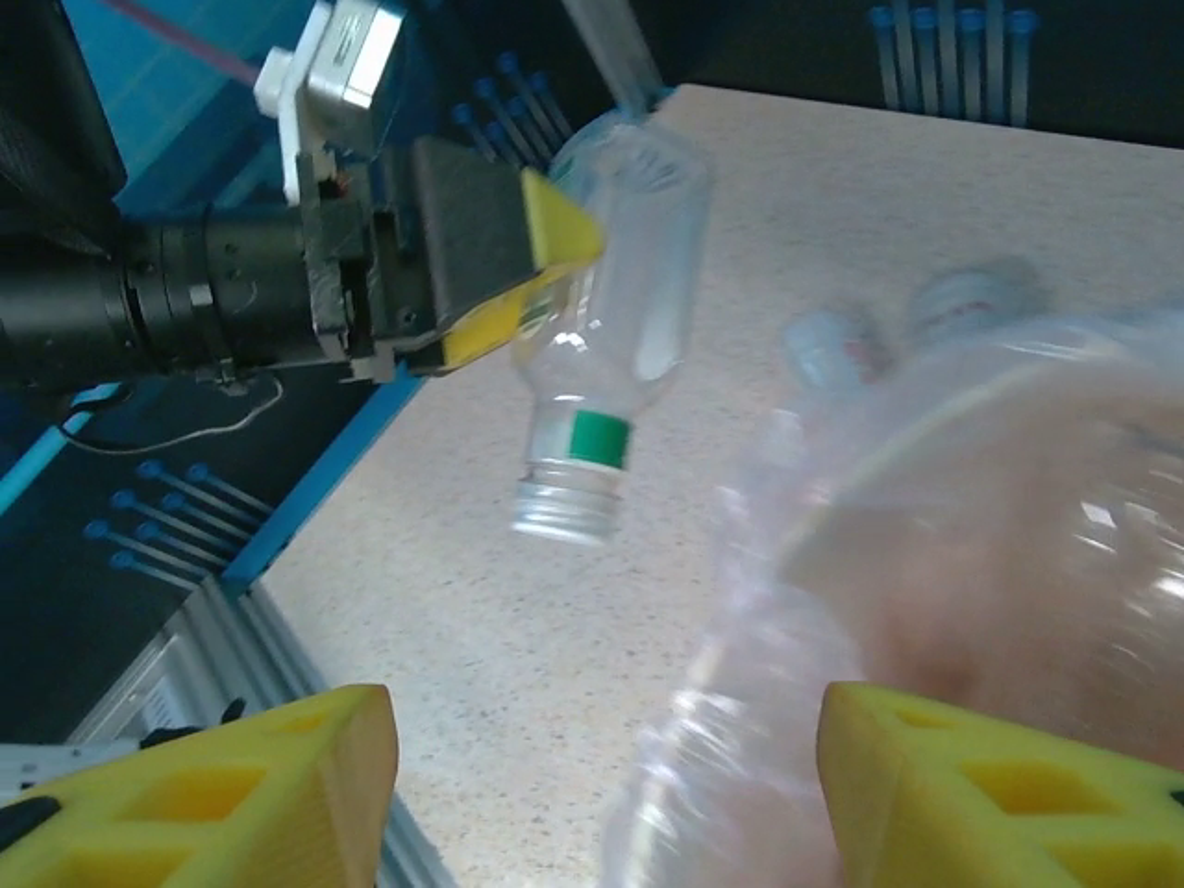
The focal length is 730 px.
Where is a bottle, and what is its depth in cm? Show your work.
Pixel: (602, 337)
Opposite edges: (524, 312), (683, 346)
Apparent size = sqrt((683 - 524)^2 + (346 - 312)^2) = 163 px
Real size: about 6.3 cm
Depth = focal length * real size / apparent size = 730 * 6.3 / 163 = 28.2 cm
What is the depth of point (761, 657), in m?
0.171
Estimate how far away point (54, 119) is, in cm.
19.0
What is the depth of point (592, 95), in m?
0.828
